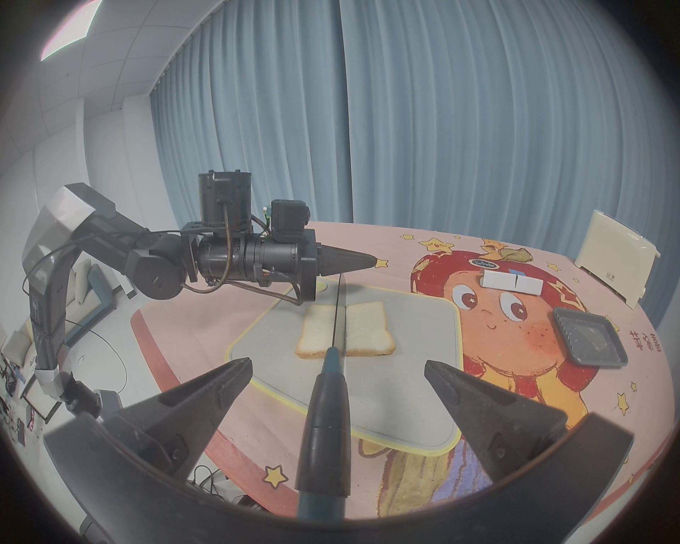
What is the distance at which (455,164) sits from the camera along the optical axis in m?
0.739

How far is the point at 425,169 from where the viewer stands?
81.6 centimetres

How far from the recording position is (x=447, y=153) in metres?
0.724

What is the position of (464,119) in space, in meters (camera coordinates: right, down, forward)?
(0.588, -0.717, 0.604)

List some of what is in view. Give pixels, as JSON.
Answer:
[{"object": "dark rectangular tray", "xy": [590, 337]}, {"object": "knife", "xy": [327, 407]}]

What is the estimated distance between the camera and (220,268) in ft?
0.579

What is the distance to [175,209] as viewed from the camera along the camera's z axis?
2.160 m

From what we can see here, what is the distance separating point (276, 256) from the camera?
0.606ft

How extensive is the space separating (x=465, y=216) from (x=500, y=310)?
81.7 cm

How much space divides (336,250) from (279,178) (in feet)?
4.219

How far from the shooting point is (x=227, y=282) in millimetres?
187

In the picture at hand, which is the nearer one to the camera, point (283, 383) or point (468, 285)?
point (283, 383)

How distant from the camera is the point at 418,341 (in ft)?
0.623

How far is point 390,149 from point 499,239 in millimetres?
745

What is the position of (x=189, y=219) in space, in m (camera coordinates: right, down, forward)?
(-2.084, -0.727, 2.063)

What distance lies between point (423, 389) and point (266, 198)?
1550 mm

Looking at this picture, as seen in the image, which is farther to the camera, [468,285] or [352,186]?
[352,186]

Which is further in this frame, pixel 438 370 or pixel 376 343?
pixel 376 343
